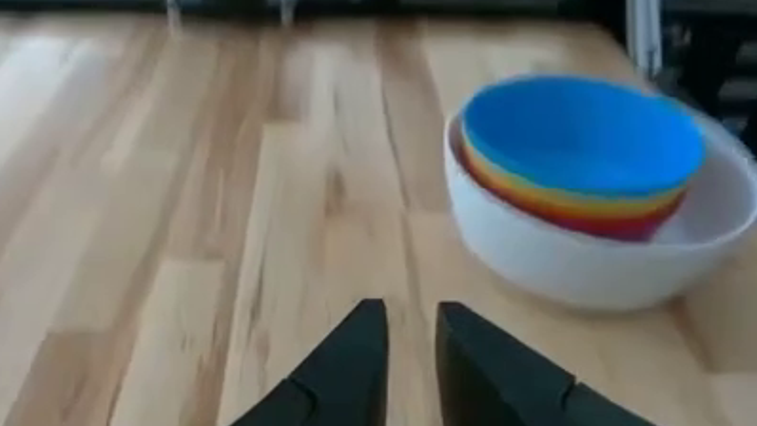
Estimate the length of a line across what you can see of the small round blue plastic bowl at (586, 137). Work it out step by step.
Actual size: about 12.0 cm
Opposite edges: (463, 117), (705, 155)
Size in the image = sqrt((705 - 463)^2 + (155 - 117)^2) = 245 px
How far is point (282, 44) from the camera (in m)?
0.562
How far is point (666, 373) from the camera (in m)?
0.291
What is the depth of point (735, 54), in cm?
64.0
